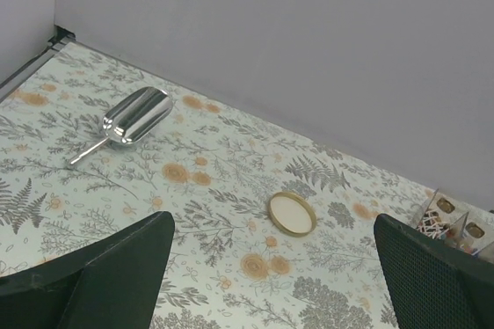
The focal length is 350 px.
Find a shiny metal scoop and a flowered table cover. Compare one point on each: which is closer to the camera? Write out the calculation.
Shiny metal scoop: at (132, 119), depth ≈ 49.4 cm
Flowered table cover: at (262, 307), depth ≈ 42.4 cm
Depths: 42.4 < 49.4
Closer: flowered table cover
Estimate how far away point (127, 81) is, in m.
0.614
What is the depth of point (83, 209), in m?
0.405
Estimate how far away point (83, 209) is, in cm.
40.5
